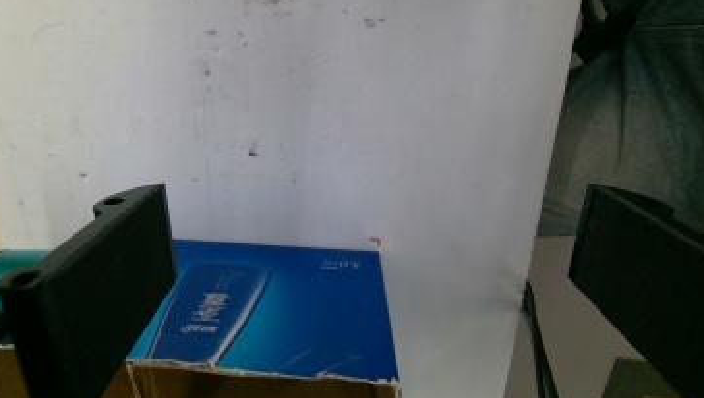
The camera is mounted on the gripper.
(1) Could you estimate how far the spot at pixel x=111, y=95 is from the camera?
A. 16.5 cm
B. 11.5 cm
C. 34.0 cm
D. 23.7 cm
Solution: C. 34.0 cm
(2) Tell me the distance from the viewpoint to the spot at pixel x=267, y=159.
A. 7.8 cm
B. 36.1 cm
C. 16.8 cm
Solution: B. 36.1 cm
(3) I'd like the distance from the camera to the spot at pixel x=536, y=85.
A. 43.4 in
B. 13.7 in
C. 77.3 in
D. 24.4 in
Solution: B. 13.7 in
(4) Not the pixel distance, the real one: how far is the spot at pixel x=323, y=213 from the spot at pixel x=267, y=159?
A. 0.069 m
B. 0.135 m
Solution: A. 0.069 m
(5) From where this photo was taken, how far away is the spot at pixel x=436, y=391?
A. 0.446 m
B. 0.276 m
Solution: A. 0.446 m
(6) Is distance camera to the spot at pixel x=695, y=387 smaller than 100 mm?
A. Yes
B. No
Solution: A. Yes
